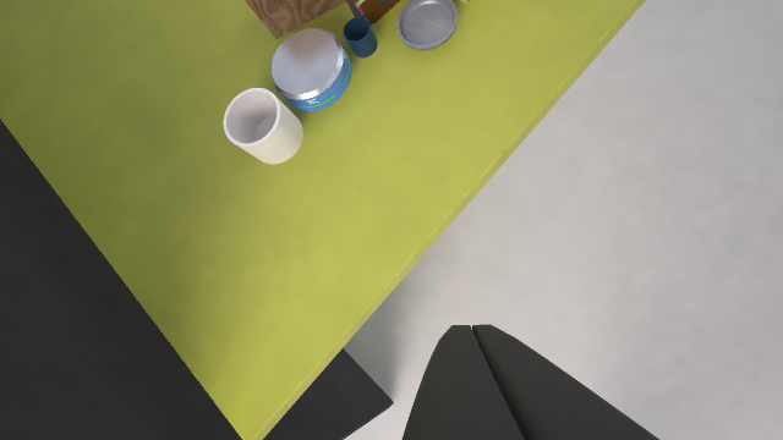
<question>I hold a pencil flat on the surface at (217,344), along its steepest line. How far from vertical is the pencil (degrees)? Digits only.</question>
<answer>90</answer>
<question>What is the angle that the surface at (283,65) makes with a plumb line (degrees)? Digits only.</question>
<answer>90</answer>
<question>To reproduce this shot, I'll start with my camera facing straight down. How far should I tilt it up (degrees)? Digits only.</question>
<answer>20</answer>
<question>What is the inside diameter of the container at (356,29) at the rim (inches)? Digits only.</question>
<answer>1</answer>
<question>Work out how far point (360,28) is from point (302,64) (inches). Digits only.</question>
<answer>3</answer>
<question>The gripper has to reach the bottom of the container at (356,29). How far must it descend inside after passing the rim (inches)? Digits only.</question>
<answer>1</answer>
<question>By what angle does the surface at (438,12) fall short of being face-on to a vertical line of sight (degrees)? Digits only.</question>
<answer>0</answer>
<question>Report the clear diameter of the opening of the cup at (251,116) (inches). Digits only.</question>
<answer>2</answer>
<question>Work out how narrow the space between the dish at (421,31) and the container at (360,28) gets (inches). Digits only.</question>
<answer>1</answer>
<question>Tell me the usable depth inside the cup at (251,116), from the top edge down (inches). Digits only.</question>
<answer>2</answer>
